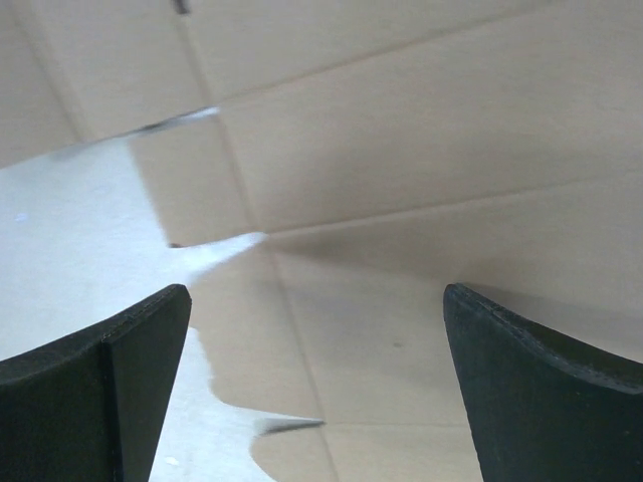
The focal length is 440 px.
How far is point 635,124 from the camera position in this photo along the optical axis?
120 mm

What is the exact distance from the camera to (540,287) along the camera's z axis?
5.71 inches

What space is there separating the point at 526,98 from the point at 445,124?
2.3 cm

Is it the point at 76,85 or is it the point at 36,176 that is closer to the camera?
the point at 76,85

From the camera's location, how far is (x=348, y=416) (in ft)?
0.627

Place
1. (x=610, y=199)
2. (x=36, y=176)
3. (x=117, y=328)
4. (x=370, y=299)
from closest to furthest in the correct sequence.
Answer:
1. (x=117, y=328)
2. (x=610, y=199)
3. (x=370, y=299)
4. (x=36, y=176)

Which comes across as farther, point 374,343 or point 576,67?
point 374,343

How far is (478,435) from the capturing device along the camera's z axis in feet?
0.387

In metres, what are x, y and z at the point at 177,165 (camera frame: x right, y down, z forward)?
(-0.056, -0.029, 0.169)

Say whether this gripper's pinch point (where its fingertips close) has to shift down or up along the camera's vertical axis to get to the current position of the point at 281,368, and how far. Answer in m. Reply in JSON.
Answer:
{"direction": "down", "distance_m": 0.039}

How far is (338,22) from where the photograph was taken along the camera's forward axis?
134 mm

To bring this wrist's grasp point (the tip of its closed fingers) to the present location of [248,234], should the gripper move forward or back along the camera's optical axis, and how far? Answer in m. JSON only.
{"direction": "forward", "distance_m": 0.022}

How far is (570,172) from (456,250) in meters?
0.041

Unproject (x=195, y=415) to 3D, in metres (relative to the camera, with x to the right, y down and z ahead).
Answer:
(-0.065, 0.090, 0.221)

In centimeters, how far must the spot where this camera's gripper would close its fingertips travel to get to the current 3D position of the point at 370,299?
2.7

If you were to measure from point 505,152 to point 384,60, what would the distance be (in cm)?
4.6

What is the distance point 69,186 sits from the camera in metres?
0.190

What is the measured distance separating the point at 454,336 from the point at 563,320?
0.133 feet

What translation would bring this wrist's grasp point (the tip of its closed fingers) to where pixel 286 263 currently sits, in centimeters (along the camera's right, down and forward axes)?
(-1.1, -0.9, 2.2)

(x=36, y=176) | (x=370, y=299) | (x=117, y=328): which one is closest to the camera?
(x=117, y=328)

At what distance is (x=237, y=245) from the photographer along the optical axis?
17.5cm

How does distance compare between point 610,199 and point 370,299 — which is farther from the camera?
point 370,299

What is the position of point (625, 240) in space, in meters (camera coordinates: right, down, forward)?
(0.092, 0.000, 0.132)

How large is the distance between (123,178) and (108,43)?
51mm

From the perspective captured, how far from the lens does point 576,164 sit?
0.129m

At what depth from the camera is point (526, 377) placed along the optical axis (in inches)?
3.54

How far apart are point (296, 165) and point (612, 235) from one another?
0.338ft
